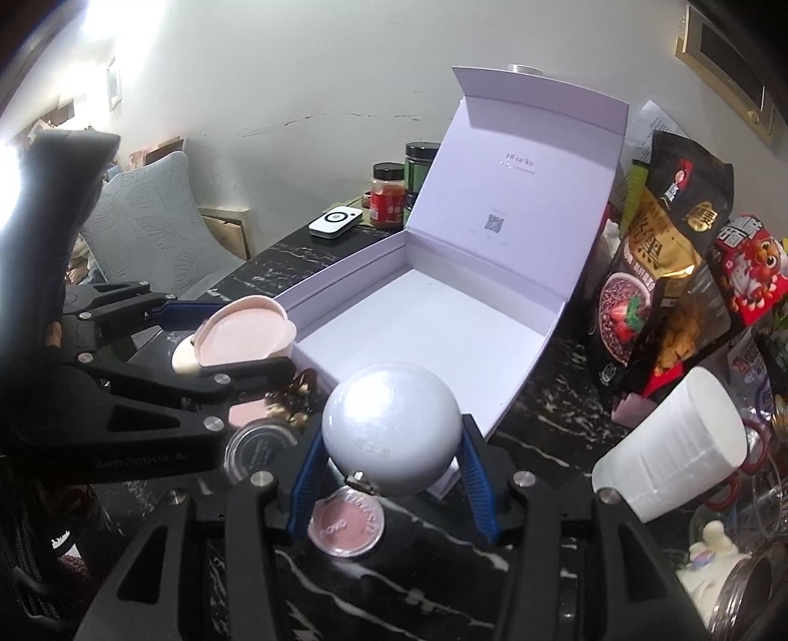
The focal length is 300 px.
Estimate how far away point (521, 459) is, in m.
0.225
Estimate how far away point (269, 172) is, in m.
0.708
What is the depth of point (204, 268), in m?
0.827
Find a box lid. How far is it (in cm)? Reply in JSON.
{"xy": [515, 190], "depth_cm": 29.5}
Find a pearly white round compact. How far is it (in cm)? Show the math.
Pixel: (392, 421)
Endpoints: (330, 396), (454, 455)
Apparent size = √((454 − 330)² + (455 − 396)²) = 137 px
True size ≈ 4.8 cm
Depth = focal length × true size ÷ apparent size = 300 × 4.8 ÷ 137 = 10.5 cm
